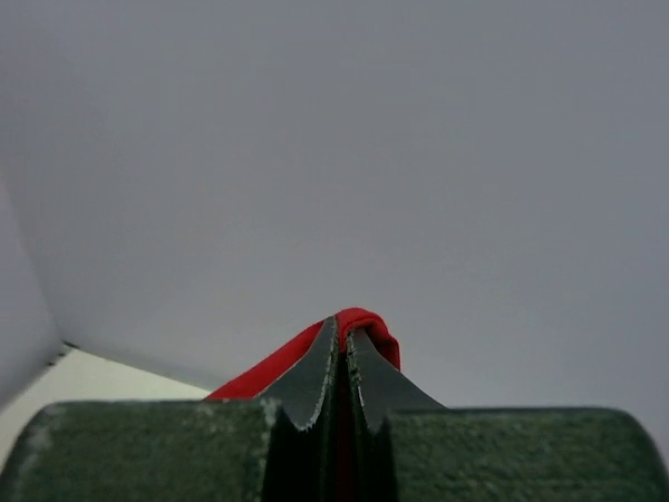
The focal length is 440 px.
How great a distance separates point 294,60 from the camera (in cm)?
54.3

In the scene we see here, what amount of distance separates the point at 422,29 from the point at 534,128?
0.171 metres

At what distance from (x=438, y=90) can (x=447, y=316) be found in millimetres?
330

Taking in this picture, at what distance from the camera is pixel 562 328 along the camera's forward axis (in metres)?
0.622

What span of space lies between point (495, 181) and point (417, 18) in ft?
0.693

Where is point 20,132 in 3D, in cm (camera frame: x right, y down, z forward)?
(-50.9, -19.2, 72.3)

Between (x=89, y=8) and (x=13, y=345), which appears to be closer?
(x=89, y=8)

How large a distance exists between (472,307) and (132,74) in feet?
1.924

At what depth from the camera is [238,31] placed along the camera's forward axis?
1.789 ft

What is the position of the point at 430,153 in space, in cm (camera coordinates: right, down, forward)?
(12.2, -12.3, 55.3)

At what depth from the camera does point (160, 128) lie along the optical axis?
646mm

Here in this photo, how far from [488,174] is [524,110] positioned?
0.084 metres

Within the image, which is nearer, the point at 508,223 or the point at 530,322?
the point at 508,223

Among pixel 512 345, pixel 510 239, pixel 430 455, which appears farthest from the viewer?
pixel 512 345

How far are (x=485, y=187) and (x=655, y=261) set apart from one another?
23.4 centimetres

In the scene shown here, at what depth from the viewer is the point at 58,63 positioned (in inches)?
25.17

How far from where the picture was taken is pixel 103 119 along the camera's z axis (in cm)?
66.5

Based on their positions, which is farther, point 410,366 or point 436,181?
point 410,366

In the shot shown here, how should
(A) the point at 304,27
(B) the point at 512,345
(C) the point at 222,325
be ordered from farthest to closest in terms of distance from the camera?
(C) the point at 222,325 → (B) the point at 512,345 → (A) the point at 304,27

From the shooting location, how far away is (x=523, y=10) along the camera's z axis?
1.483 feet

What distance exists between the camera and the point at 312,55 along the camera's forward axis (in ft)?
1.752

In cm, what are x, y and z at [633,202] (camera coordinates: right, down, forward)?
(35.9, -5.8, 51.1)

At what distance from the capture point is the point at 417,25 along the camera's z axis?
0.486m
